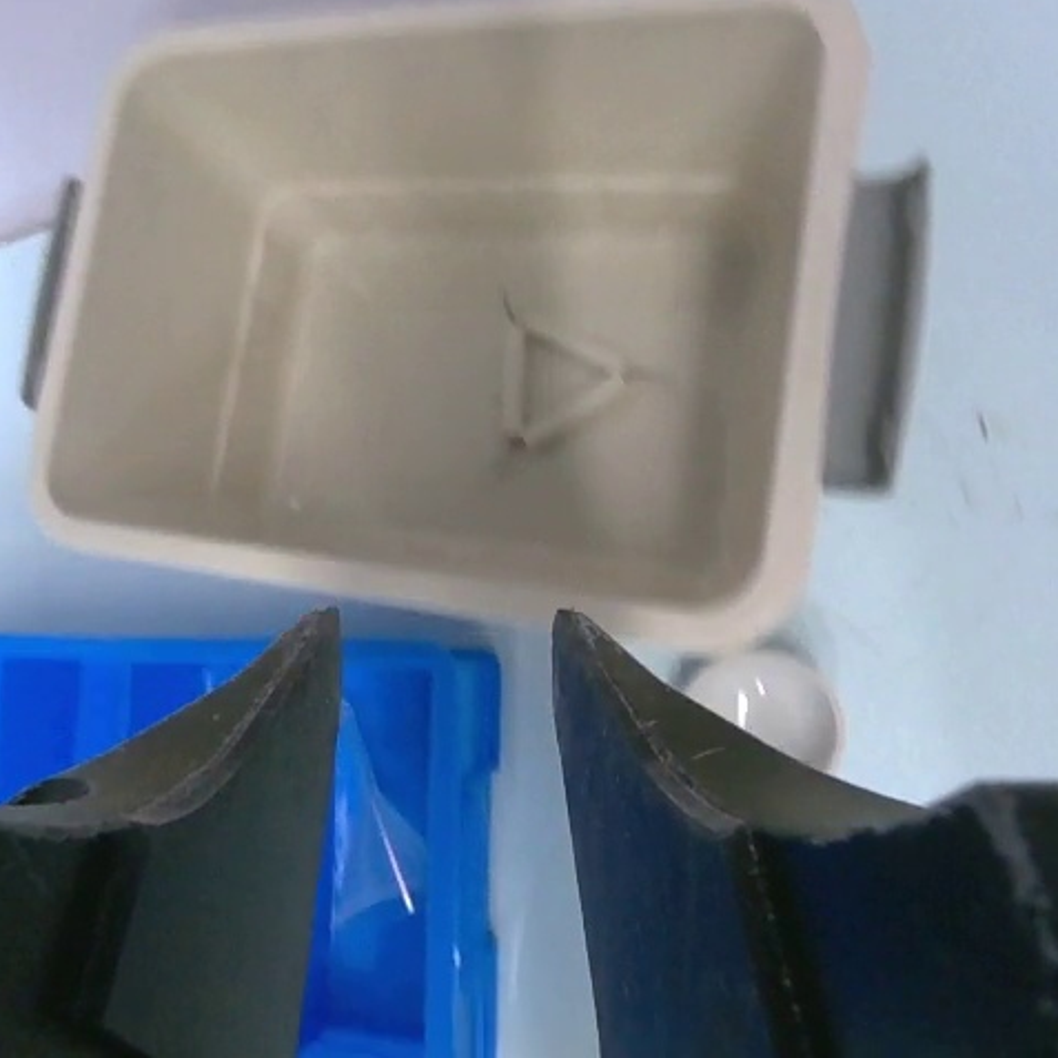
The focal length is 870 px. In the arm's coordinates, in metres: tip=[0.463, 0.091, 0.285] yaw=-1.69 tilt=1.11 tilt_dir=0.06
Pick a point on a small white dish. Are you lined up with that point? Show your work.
Small white dish: at (764, 690)
Where the gripper would land, going straight down: (650, 671)
Error right in the image: about 0.048 m
Error up in the image: about -0.009 m
Image right, in the arm's axes = (cos(yaw), sin(yaw)) = (cos(-1.69), sin(-1.69)) = (-0.119, -0.993)
Image up, in the arm's axes = (-sin(yaw), cos(yaw)) = (0.993, -0.119)
Move = error right * image right + error up * image up = 0.048 * (-0.119, -0.993) + (-0.009) * (0.993, -0.119) = (-0.015, -0.047) m
Goal = tip + move = (0.463, 0.091) + (-0.015, -0.047) = (0.448, 0.044) m
Length of the move = sqrt((-0.015)^2 + (-0.047)^2) = 0.049 m
Lined up (within 0.02 m)? 0.049 >= 0.02, so no
